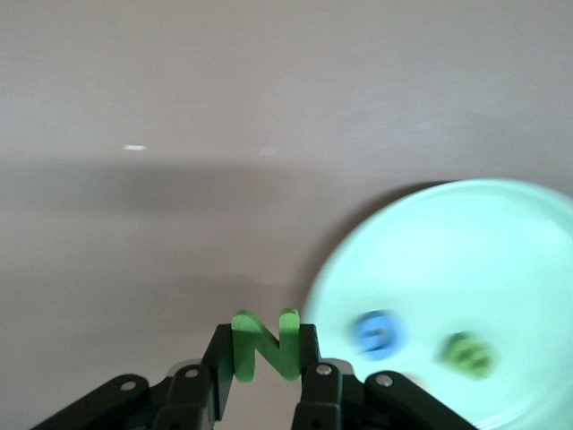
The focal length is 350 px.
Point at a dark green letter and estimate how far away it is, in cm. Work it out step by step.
Position in the image: (468, 354)
Edges: (445, 343), (492, 366)
Apparent size = √((492 − 445)² + (366 − 343)²) = 52 px
Real size ≈ 3.4 cm
Depth = focal length × real size ÷ apparent size = 350 × 3.4 ÷ 52 = 22.9 cm
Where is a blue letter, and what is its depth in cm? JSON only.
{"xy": [378, 331], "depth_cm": 22.5}
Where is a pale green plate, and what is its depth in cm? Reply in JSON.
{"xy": [466, 260], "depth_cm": 22.1}
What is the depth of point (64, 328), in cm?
22.9
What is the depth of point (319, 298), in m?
0.21
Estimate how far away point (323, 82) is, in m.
0.20
